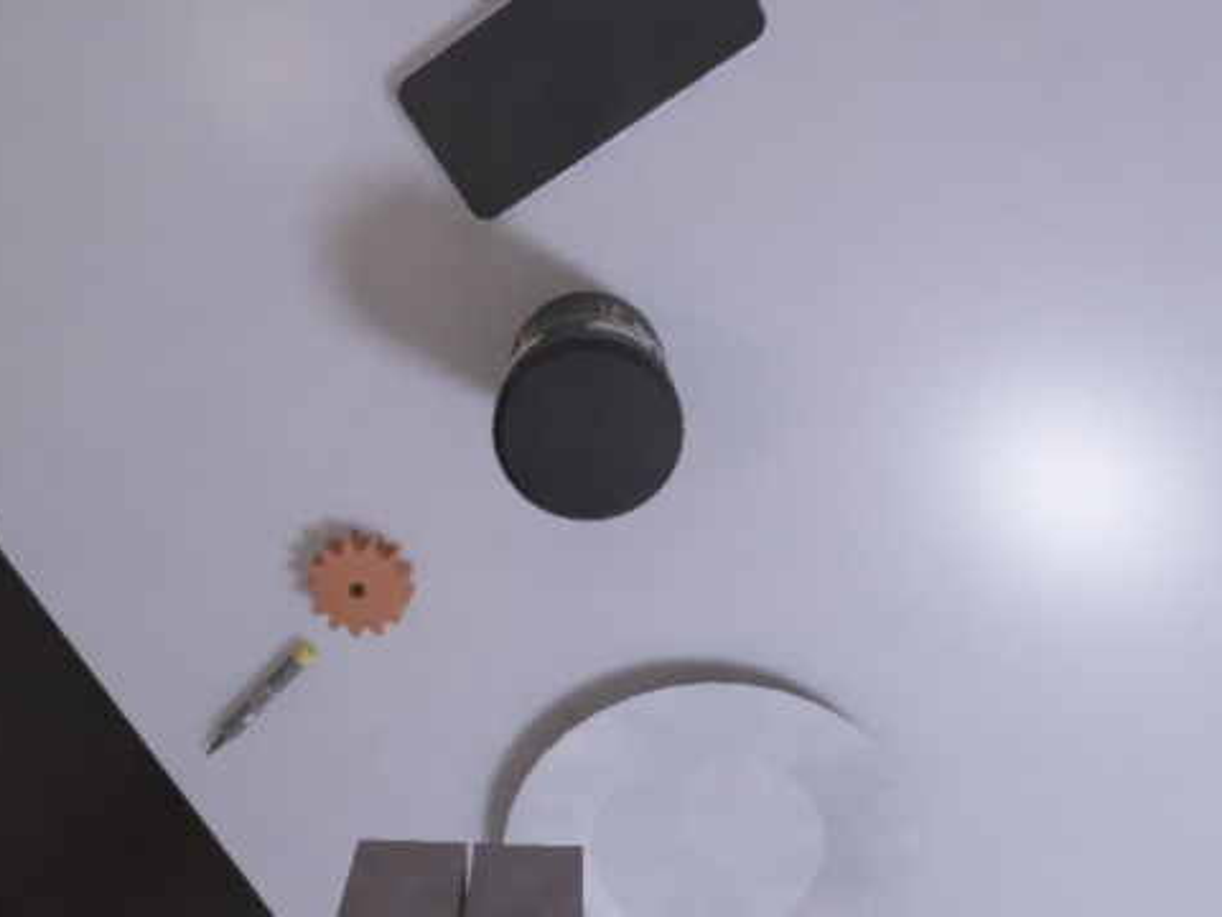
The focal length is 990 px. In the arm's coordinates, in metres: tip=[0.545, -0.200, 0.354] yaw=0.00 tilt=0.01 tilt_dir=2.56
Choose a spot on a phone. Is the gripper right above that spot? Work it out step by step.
Phone: at (561, 87)
Going straight down, the gripper lands at: (545, 379)
Gap right in the image ≈ 0.001 m
Gap up in the image ≈ 0.105 m
Image right, in the arm's axes = (cos(yaw), sin(yaw)) = (cos(0.00), sin(0.00)) = (1.000, 0.000)
Image up, in the arm's axes = (-sin(yaw), cos(yaw)) = (0.000, 1.000)
Move = gap right * image right + gap up * image up = 0.001 * (1.000, 0.000) + 0.105 * (0.000, 1.000) = (0.001, 0.105) m
Goal = tip + move = (0.545, -0.200) + (0.001, 0.105) = (0.546, -0.095) m
Length of the move = sqrt(0.001^2 + 0.105^2) = 0.105 m
Lined up (within 0.02 m)? 0.105 >= 0.02, so no
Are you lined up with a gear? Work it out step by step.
Gear: at (360, 582)
Going straight down, the gripper lands at: (545, 379)
Gap right in the image ≈ -0.095 m
Gap up in the image ≈ -0.134 m
Image right, in the arm's axes = (cos(yaw), sin(yaw)) = (cos(0.00), sin(0.00)) = (1.000, 0.000)
Image up, in the arm's axes = (-sin(yaw), cos(yaw)) = (0.000, 1.000)
Move = gap right * image right + gap up * image up = -0.095 * (1.000, 0.000) + (-0.134) * (0.000, 1.000) = (-0.095, -0.134) m
Goal = tip + move = (0.545, -0.200) + (-0.095, -0.134) = (0.450, -0.334) m
Length of the move = sqrt((-0.095)^2 + (-0.134)^2) = 0.164 m
Lined up (within 0.02 m)? 0.164 >= 0.02, so no
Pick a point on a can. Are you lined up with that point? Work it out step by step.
Can: at (586, 408)
Going straight down, the gripper lands at: (545, 379)
Gap right in the image ≈ 0.016 m
Gap up in the image ≈ -0.011 m
Image right, in the arm's axes = (cos(yaw), sin(yaw)) = (cos(0.00), sin(0.00)) = (1.000, 0.000)
Image up, in the arm's axes = (-sin(yaw), cos(yaw)) = (0.000, 1.000)
Move = gap right * image right + gap up * image up = 0.016 * (1.000, 0.000) + (-0.011) * (0.000, 1.000) = (0.016, -0.011) m
Goal = tip + move = (0.545, -0.200) + (0.016, -0.011) = (0.561, -0.211) m
Length of the move = sqrt(0.016^2 + (-0.011)^2) = 0.019 m
Lined up (within 0.02 m)? 0.019 < 0.02, so yes
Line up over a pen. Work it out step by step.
Pen: at (266, 694)
Going straight down, the gripper lands at: (545, 379)
Gap right in the image ≈ -0.151 m
Gap up in the image ≈ -0.206 m
Image right, in the arm's axes = (cos(yaw), sin(yaw)) = (cos(0.00), sin(0.00)) = (1.000, 0.000)
Image up, in the arm's axes = (-sin(yaw), cos(yaw)) = (0.000, 1.000)
Move = gap right * image right + gap up * image up = -0.151 * (1.000, 0.000) + (-0.206) * (0.000, 1.000) = (-0.151, -0.206) m
Goal = tip + move = (0.545, -0.200) + (-0.151, -0.206) = (0.394, -0.406) m
Length of the move = sqrt((-0.151)^2 + (-0.206)^2) = 0.255 m
Lined up before moving (within 0.02 m)? 0.255 >= 0.02, so no
